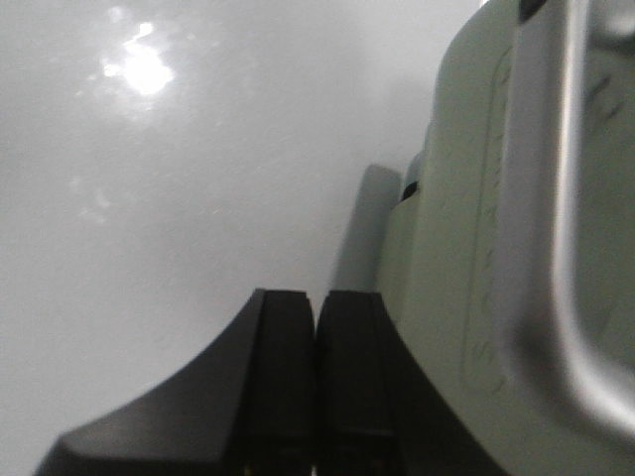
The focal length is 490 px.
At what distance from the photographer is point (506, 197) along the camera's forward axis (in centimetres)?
14.9

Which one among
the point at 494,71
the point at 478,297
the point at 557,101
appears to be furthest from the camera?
the point at 494,71

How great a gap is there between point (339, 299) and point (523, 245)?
2.36 inches

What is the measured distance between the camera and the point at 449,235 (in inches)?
9.48

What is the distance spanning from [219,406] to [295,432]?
12 mm

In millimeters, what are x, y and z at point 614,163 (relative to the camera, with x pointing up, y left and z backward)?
(18, -98, -163)

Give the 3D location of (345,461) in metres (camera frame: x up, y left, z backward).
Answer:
(-0.036, -0.004, -0.072)

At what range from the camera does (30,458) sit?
9.78 inches

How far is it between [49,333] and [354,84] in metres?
0.275

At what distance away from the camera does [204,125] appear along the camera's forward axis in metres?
0.329

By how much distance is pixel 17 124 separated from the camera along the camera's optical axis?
27.8 centimetres

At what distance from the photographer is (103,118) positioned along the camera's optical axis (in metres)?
0.300

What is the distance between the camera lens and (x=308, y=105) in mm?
369

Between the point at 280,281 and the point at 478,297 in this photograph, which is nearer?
the point at 478,297

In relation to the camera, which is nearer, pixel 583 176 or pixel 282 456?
pixel 282 456

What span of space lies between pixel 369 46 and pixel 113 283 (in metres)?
0.272

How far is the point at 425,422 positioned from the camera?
74 millimetres

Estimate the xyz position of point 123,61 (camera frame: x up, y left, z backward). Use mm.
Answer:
(98, 124, -313)

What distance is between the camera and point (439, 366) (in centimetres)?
22.1

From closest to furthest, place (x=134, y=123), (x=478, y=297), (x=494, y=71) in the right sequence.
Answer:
(x=478, y=297)
(x=494, y=71)
(x=134, y=123)

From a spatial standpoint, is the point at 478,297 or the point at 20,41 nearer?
the point at 478,297

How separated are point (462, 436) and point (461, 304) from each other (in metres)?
0.153

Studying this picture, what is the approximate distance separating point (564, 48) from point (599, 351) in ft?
0.284
